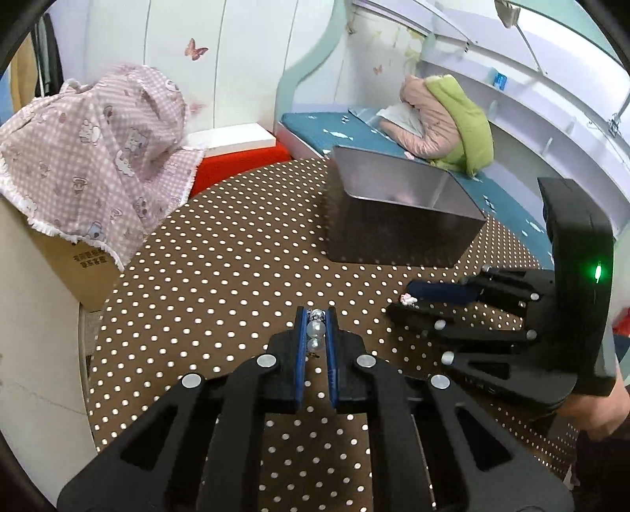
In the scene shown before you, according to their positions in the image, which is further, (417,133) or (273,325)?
(417,133)

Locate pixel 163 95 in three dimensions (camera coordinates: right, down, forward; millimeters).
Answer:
(-613, -639, 675)

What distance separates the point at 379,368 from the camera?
76 mm

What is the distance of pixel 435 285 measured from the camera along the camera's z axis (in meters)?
0.18

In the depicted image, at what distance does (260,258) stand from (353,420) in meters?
0.14

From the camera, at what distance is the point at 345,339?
0.10m

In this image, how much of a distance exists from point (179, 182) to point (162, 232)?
88.7cm

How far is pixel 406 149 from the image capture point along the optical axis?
4.072ft

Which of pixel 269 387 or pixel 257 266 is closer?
pixel 269 387

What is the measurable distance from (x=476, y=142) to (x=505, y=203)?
1.364 ft

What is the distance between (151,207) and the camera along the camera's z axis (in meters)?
0.62

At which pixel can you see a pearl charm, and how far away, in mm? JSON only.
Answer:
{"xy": [315, 330], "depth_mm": 115}

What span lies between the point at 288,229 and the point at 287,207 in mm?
35

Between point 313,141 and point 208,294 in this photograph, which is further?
point 313,141

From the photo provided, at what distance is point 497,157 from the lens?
3.996 ft

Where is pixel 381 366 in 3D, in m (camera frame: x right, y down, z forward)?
(0.023, 0.040, 0.077)

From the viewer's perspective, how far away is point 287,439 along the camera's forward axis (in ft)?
0.36

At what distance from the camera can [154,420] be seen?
0.151 feet
